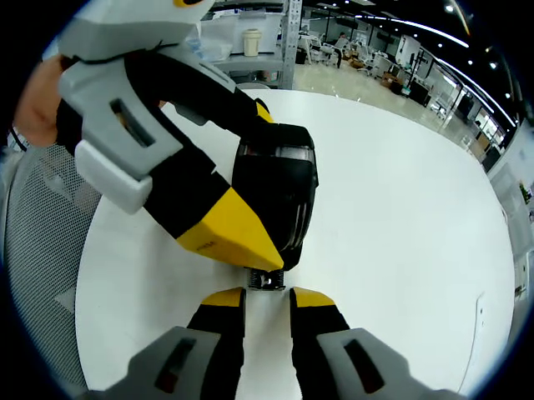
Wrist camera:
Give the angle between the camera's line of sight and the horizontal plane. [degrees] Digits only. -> 57
